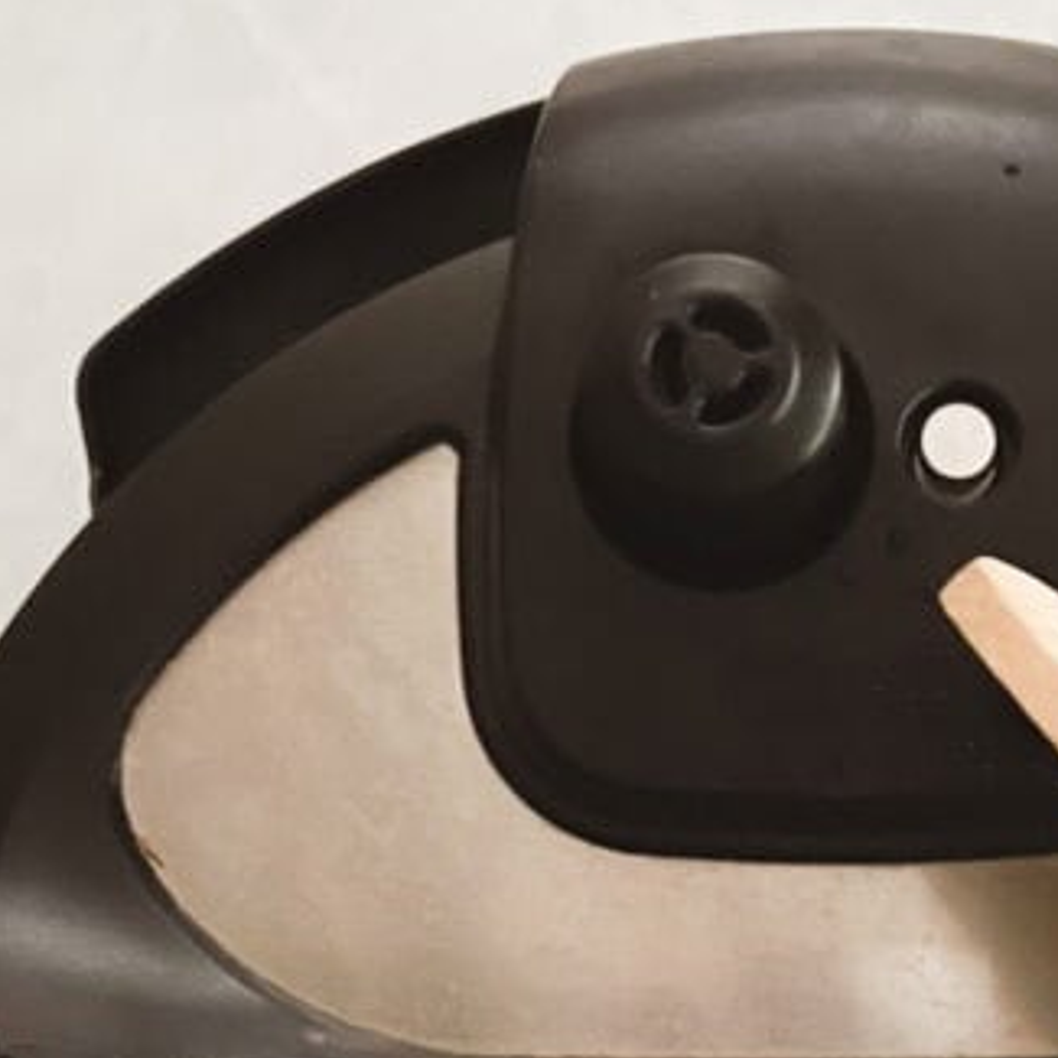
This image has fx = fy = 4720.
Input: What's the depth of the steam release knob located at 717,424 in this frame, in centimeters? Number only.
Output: 61.2
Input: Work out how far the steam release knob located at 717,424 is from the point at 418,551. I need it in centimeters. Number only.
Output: 5.4
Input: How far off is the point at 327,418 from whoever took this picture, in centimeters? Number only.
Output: 64.6
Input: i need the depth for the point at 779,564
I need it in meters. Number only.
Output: 0.625
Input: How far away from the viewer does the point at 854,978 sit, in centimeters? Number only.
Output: 63.7
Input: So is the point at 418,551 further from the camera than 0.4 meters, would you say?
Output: Yep.
